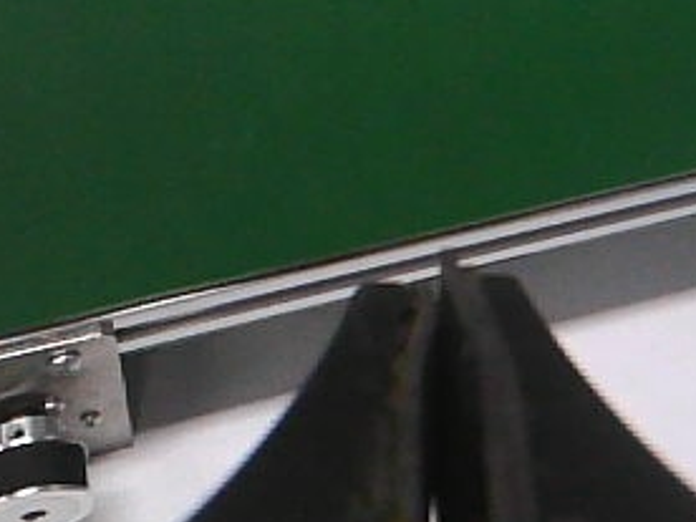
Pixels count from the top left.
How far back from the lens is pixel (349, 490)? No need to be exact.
8 cm

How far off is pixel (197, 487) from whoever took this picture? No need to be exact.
35 cm

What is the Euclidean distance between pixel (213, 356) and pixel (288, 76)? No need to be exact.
8 cm

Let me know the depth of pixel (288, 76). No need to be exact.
33 cm

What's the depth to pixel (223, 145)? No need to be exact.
32 cm

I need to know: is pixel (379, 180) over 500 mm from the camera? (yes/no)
no

